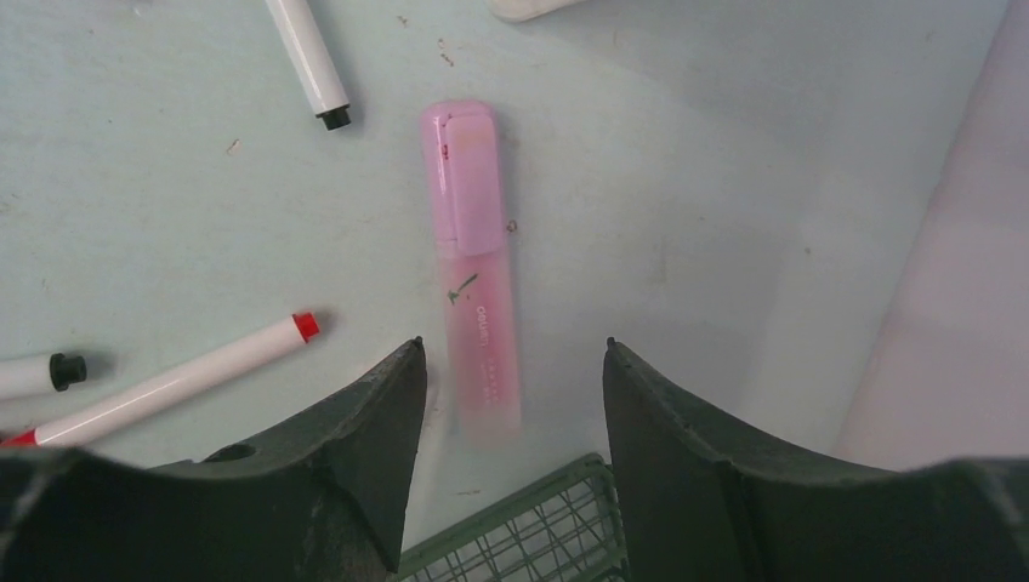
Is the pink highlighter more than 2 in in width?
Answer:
no
